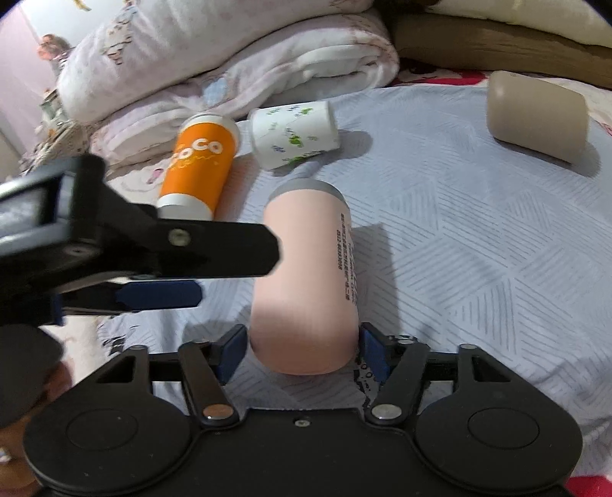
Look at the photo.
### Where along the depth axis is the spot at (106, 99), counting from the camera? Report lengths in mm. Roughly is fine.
369 mm

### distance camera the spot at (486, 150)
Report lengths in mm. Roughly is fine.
223 mm

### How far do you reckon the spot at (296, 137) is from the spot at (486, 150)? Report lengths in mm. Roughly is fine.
193 mm

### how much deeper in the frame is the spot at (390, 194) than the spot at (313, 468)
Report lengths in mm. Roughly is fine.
190 mm

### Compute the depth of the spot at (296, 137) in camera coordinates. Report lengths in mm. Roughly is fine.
258 mm

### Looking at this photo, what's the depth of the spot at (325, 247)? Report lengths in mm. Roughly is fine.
142 mm

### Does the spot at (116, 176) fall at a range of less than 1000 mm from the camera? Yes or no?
yes

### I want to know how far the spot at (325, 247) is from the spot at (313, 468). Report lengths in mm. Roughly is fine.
111 mm

